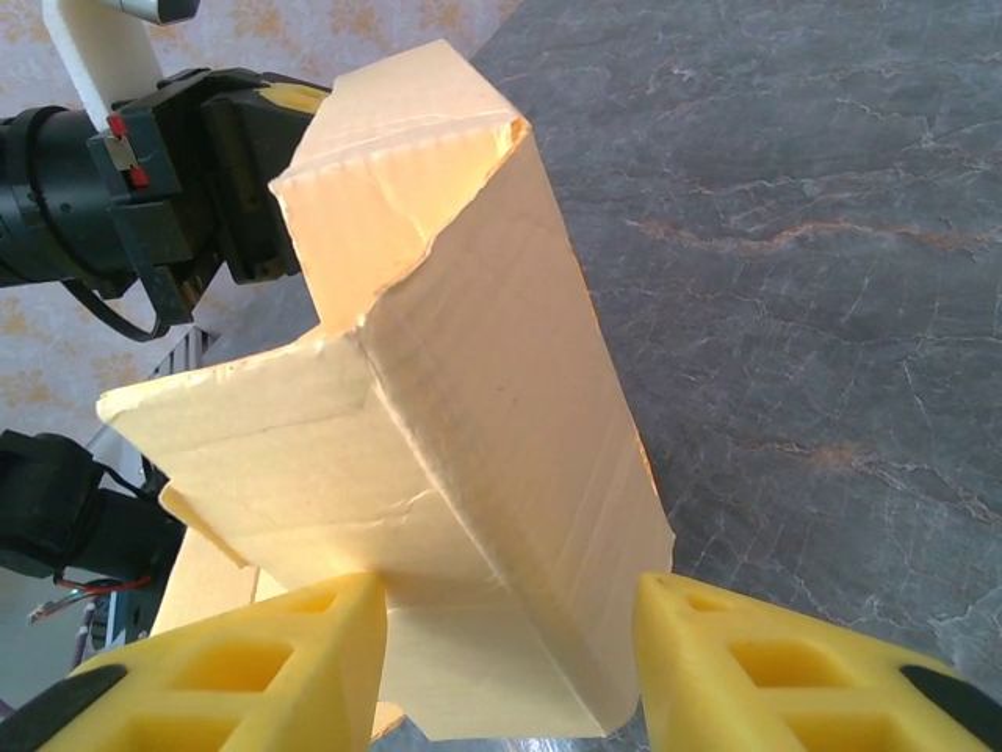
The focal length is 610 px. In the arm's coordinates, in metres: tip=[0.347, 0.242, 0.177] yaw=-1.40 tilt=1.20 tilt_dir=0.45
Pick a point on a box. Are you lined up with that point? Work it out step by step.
Box: at (454, 439)
Spot straight below the gripper: (509, 601)
Gap right in the image ~ 0.014 m (as if seen from straight overhead; perspective puts the point's pixel left of the landing spot)
Gap up in the image ~ 0.010 m
Image right, in the arm's axes = (cos(yaw), sin(yaw)) = (cos(-1.40), sin(-1.40)) = (0.170, -0.985)
Image up, in the arm's axes = (-sin(yaw), cos(yaw)) = (0.985, 0.170)
Move = gap right * image right + gap up * image up = 0.014 * (0.170, -0.985) + 0.010 * (0.985, 0.170) = (0.012, -0.012) m
Target = tip + move = (0.347, 0.242) + (0.012, -0.012) = (0.359, 0.230) m
Length of the move = sqrt(0.012**2 + (-0.012)**2) = 0.017 m
Lined up (within 0.02 m)? 0.017 < 0.02, so yes
